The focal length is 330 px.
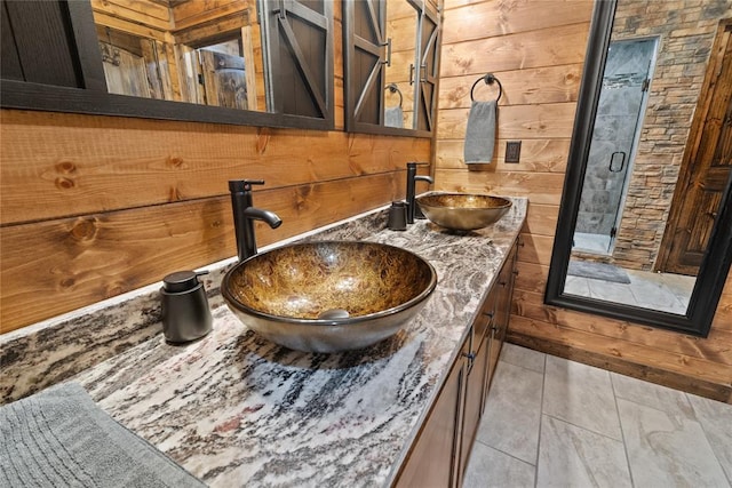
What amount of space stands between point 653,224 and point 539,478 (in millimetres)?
2685

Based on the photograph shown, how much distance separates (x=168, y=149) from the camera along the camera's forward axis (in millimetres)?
654

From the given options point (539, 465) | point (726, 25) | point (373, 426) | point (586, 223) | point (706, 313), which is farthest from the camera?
point (586, 223)

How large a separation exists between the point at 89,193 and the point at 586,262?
365cm

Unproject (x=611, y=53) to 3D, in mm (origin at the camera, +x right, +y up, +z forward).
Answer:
(2386, 1857, 3168)

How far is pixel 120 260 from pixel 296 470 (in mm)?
497

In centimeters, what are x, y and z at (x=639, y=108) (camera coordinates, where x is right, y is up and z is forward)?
(252, 125, 299)

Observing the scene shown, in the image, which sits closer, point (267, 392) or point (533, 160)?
point (267, 392)

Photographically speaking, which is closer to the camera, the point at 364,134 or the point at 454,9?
the point at 364,134

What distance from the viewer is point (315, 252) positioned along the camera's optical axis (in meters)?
0.85

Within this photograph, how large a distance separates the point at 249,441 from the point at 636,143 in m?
3.72

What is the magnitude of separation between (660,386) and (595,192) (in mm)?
2430

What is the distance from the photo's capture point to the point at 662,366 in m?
1.69

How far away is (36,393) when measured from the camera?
1.61 feet

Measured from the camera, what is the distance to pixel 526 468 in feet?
4.12

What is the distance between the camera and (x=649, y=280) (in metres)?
2.73

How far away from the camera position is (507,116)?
68.8 inches

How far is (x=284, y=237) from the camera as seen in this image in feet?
3.20

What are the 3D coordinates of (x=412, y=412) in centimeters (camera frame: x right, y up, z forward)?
(6, -23, 45)

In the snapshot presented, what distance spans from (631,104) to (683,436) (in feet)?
9.95

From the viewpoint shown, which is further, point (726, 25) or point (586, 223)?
point (586, 223)

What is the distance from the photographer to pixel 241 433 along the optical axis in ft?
1.36

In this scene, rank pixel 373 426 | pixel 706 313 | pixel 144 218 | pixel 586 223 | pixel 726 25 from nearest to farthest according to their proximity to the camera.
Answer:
pixel 373 426 → pixel 144 218 → pixel 706 313 → pixel 726 25 → pixel 586 223
